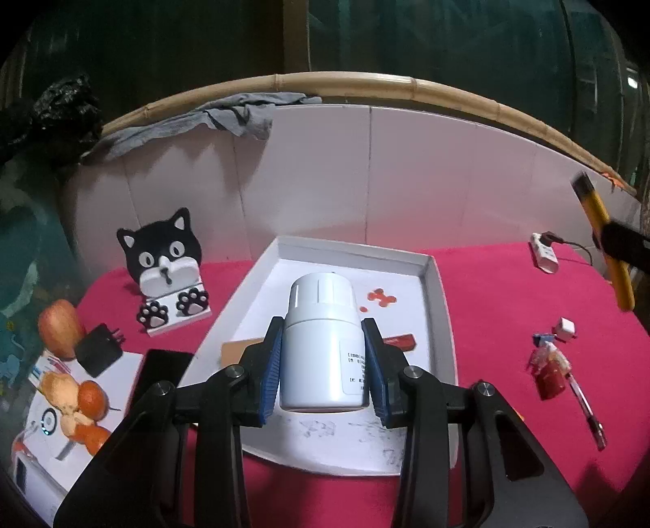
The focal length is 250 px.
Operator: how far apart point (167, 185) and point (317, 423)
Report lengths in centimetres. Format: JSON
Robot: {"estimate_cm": 38.1}
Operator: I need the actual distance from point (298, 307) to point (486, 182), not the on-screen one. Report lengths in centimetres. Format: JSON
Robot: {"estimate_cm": 45.9}
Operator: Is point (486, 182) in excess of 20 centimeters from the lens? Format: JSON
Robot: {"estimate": true}
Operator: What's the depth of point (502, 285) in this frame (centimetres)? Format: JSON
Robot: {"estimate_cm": 35.3}
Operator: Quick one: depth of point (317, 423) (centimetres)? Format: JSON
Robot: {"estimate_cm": 20.3}
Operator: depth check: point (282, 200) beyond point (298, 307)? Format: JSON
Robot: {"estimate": true}
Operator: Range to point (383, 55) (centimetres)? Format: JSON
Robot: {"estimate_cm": 39.6}
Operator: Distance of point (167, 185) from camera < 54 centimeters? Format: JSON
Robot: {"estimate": true}
